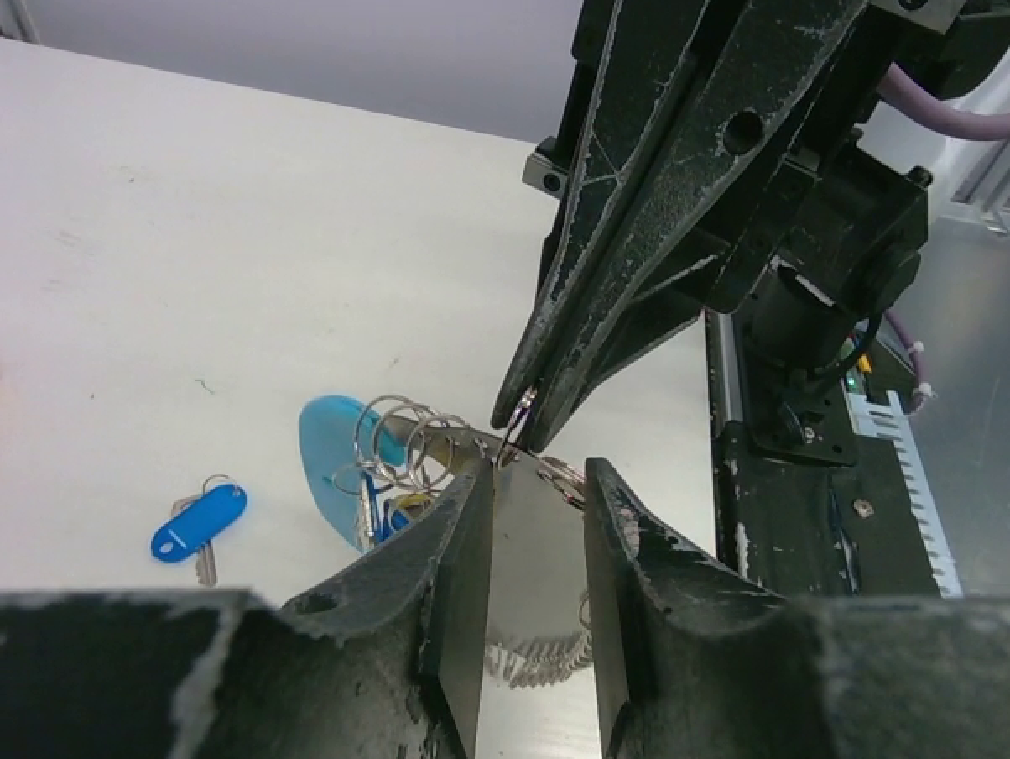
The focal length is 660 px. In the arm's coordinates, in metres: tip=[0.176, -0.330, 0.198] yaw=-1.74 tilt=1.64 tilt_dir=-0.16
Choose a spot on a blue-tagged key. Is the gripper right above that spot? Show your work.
Blue-tagged key: at (210, 512)
Spot straight below the gripper: (536, 471)
Offset right in the picture: about -0.145 m
Offset up in the picture: about 0.091 m, ignoring height (the point only appears below the landing spot because of the viewpoint)
Picture right, in the arm's axes = (cos(yaw), sin(yaw)) = (cos(-1.74), sin(-1.74)) = (-0.168, -0.986)
Picture up, in the arm's axes = (-sin(yaw), cos(yaw)) = (0.986, -0.168)
Move = offset right * picture right + offset up * picture up = -0.145 * (-0.168, -0.986) + 0.091 * (0.986, -0.168) = (0.114, 0.128) m
Target = tip + move = (0.176, -0.330) + (0.114, 0.128) = (0.290, -0.202) m
Length of the move = sqrt(0.114^2 + 0.128^2) = 0.171 m
Lined up (within 0.02 m)? 0.171 >= 0.02, so no
